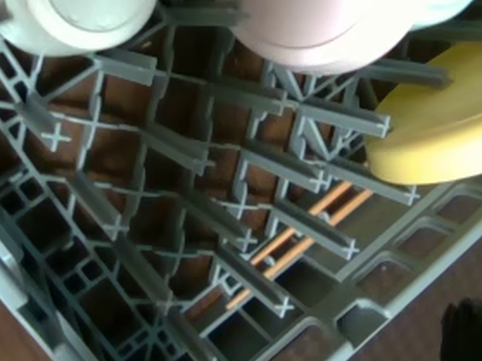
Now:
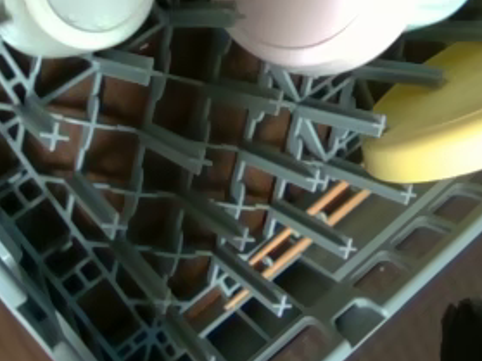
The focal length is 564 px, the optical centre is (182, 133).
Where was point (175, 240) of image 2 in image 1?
[177, 240]
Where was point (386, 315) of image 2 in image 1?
[388, 316]
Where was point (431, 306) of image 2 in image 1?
[432, 306]
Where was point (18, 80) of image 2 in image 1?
[19, 78]
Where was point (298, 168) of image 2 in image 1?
[301, 168]
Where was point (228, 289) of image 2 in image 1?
[230, 288]
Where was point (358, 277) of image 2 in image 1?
[360, 277]
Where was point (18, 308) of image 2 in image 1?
[18, 309]
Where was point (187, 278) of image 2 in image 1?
[189, 278]
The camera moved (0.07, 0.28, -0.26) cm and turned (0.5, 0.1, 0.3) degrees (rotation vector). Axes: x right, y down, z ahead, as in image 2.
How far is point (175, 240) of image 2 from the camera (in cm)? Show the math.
Match in image 1: (177, 240)
Lens distortion: small
With the camera's turn undone = (177, 240) rotated by (-0.5, -0.1, -0.3) degrees = (177, 245)
Disparity in y = 245 - 240 = 5 px, too small to triangulate
Estimated depth ~ 38.0 cm
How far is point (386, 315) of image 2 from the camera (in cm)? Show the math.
Match in image 1: (388, 316)
Lens distortion: small
With the camera's turn undone = (388, 316) rotated by (-0.5, -0.1, -0.3) degrees = (388, 320)
Disparity in y = 320 - 315 = 5 px, too small to triangulate
Estimated depth ~ 36.0 cm
